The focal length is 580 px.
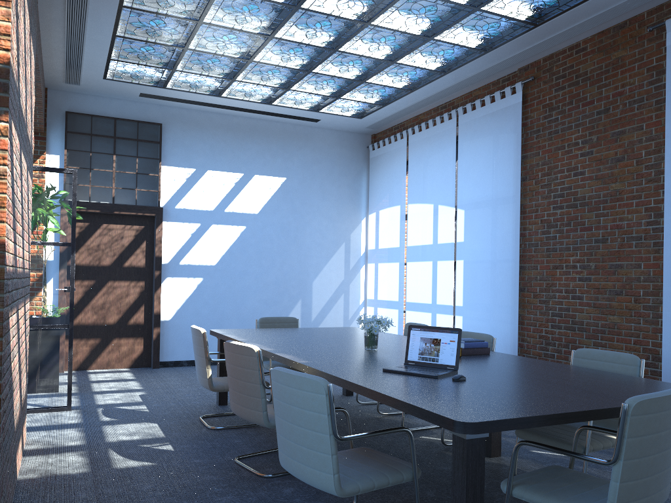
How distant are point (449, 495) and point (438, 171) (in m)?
5.51

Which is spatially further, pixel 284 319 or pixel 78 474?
pixel 284 319

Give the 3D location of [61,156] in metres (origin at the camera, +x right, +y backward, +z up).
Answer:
(-3.89, -8.26, 1.69)

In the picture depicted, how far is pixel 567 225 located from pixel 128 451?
4.90 m

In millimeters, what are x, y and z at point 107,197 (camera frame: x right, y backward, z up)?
(-3334, -8478, 1128)

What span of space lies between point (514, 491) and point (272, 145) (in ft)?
25.4

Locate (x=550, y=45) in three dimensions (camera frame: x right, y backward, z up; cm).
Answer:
(234, -633, 250)

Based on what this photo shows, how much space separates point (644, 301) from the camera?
546 centimetres

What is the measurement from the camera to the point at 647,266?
5.44 metres

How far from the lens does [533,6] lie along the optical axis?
18.0 feet

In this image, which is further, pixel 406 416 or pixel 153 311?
pixel 153 311

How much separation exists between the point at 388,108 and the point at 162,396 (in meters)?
5.26

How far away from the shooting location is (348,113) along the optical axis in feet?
30.0

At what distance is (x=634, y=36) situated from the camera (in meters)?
5.62

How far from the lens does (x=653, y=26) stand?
5.34 meters

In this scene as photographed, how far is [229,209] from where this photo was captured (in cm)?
930

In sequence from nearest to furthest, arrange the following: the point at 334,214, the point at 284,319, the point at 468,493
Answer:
1. the point at 468,493
2. the point at 284,319
3. the point at 334,214

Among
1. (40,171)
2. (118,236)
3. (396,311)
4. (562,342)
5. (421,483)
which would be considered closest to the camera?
(421,483)

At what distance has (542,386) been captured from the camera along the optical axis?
3.23m

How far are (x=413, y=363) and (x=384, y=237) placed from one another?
585 cm

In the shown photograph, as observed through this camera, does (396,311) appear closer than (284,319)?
No

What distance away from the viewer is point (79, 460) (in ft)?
14.2

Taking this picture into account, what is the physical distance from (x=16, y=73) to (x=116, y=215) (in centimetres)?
585
